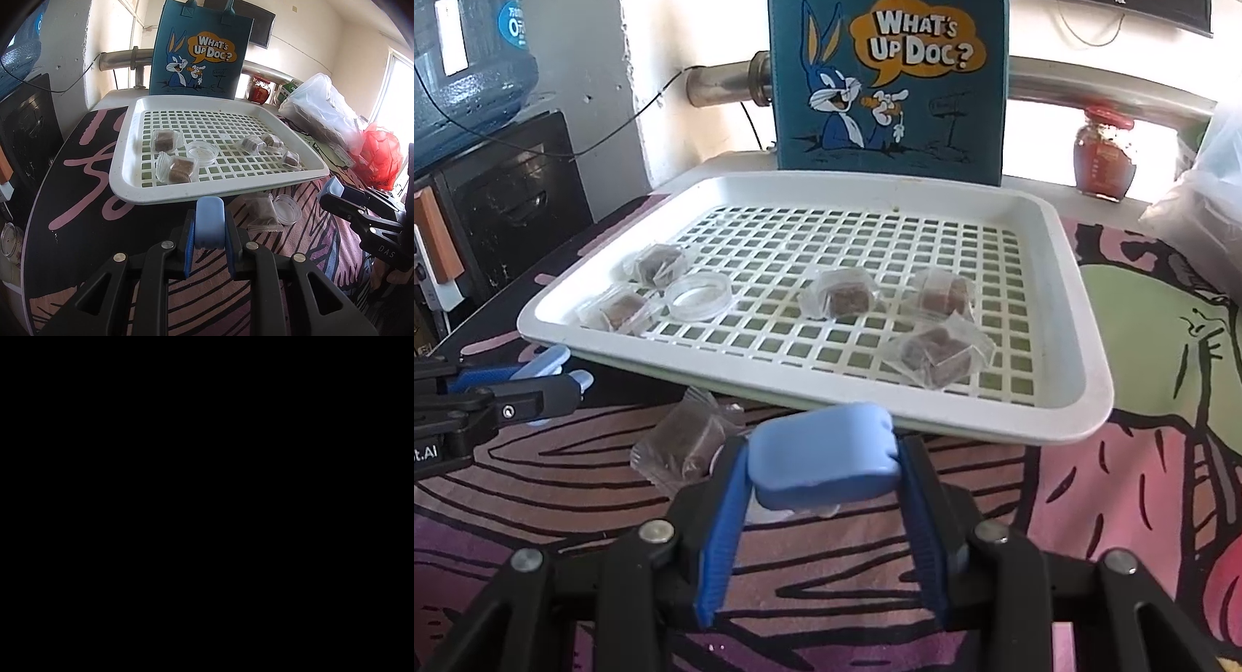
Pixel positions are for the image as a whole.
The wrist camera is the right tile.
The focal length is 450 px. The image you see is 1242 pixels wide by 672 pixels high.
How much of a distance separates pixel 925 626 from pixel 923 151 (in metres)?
0.438

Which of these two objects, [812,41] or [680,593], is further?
[812,41]

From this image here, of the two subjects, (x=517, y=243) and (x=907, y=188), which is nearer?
(x=907, y=188)

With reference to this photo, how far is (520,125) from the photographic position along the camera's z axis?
401 mm

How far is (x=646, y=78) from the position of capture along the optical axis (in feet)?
1.543

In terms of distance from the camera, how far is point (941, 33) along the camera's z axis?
0.366 m

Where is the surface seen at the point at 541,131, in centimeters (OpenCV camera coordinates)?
(-35.2, -25.2, 42.5)

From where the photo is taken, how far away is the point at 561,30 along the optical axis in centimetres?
41.2

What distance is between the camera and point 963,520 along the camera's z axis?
8.2 cm

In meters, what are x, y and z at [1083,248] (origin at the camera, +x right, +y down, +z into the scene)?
(0.208, -0.071, 0.317)

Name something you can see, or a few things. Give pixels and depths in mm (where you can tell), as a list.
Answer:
- blue cartoon tote bag [889, 45]: 393 mm
- water bottle [438, 15]
- white lattice tray [1085, 365]: 167 mm

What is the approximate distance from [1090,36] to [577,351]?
1.661 m

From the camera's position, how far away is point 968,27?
0.348 meters

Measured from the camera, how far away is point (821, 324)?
0.791 feet

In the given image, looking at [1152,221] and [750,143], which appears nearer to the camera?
[1152,221]

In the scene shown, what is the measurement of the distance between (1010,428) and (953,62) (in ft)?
1.283

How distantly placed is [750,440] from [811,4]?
0.466 m

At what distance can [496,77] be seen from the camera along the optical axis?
0.324 m
